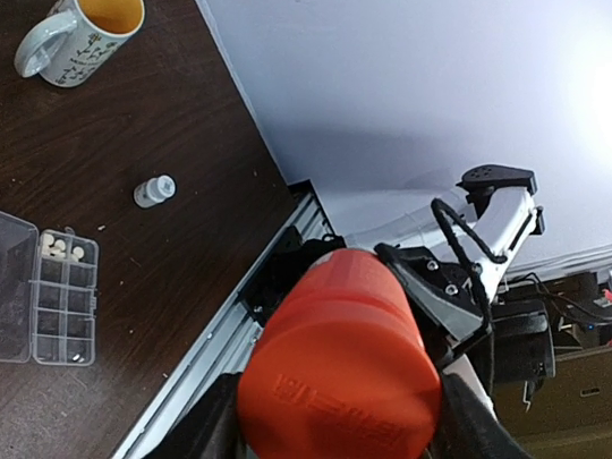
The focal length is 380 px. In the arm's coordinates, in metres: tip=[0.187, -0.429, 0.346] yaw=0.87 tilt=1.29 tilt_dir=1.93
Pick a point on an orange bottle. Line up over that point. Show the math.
Orange bottle: pixel (340, 380)
Going straight down, the gripper lands at: (338, 396)
Offset right in the image ≈ -0.012 m
Offset up in the image ≈ 0.003 m
Image right, in the arm's axes = (cos(yaw), sin(yaw)) = (cos(0.87), sin(0.87)) = (0.645, 0.764)
Image up, in the arm's axes = (-sin(yaw), cos(yaw)) = (-0.764, 0.645)
Move = offset right × image right + offset up × image up = -0.012 × (0.645, 0.764) + 0.003 × (-0.764, 0.645) = (-0.010, -0.007) m
Target = tip + move = (0.187, -0.429) + (-0.010, -0.007) = (0.177, -0.436) m
Length of the move = √((-0.010)² + (-0.007)²) = 0.012 m
Lined up before the move (within 0.02 m)? 0.012 < 0.02, so yes
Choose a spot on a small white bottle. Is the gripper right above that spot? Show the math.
Small white bottle: pixel (156, 189)
Going straight down, the gripper lands at: (338, 396)
Offset right in the image ≈ 0.085 m, ignoring height (the point only appears left of the landing spot because of the viewpoint)
Offset up in the image ≈ 0.214 m
Image right, in the arm's axes = (cos(yaw), sin(yaw)) = (cos(0.87), sin(0.87)) = (0.645, 0.764)
Image up, in the arm's axes = (-sin(yaw), cos(yaw)) = (-0.764, 0.645)
Move = offset right × image right + offset up × image up = 0.085 × (0.645, 0.764) + 0.214 × (-0.764, 0.645) = (-0.109, 0.203) m
Target = tip + move = (0.187, -0.429) + (-0.109, 0.203) = (0.078, -0.226) m
Length of the move = √((-0.109)² + 0.203²) = 0.230 m
Lined up (within 0.02 m)? 0.230 ≥ 0.02, so no
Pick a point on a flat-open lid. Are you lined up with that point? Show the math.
Flat-open lid: pixel (13, 246)
Going straight down, the gripper lands at: (338, 396)
Offset right in the image ≈ -0.036 m
Offset up in the image ≈ 0.097 m
Image right, in the arm's axes = (cos(yaw), sin(yaw)) = (cos(0.87), sin(0.87)) = (0.645, 0.764)
Image up, in the arm's axes = (-sin(yaw), cos(yaw)) = (-0.764, 0.645)
Move = offset right × image right + offset up × image up = -0.036 × (0.645, 0.764) + 0.097 × (-0.764, 0.645) = (-0.097, 0.035) m
Target = tip + move = (0.187, -0.429) + (-0.097, 0.035) = (0.090, -0.394) m
Length of the move = √((-0.097)² + 0.035²) = 0.103 m
Lined up (within 0.02 m)? 0.103 ≥ 0.02, so no
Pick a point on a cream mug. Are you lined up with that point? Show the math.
Cream mug: pixel (113, 16)
Going straight down, the gripper lands at: (338, 396)
Offset right in the image ≈ -0.068 m
Offset up in the image ≈ 0.334 m
Image right, in the arm's axes = (cos(yaw), sin(yaw)) = (cos(0.87), sin(0.87)) = (0.645, 0.764)
Image up, in the arm's axes = (-sin(yaw), cos(yaw)) = (-0.764, 0.645)
Move = offset right × image right + offset up × image up = -0.068 × (0.645, 0.764) + 0.334 × (-0.764, 0.645) = (-0.299, 0.163) m
Target = tip + move = (0.187, -0.429) + (-0.299, 0.163) = (-0.112, -0.266) m
Length of the move = √((-0.299)² + 0.163²) = 0.341 m
Lined up (within 0.02 m)? 0.341 ≥ 0.02, so no
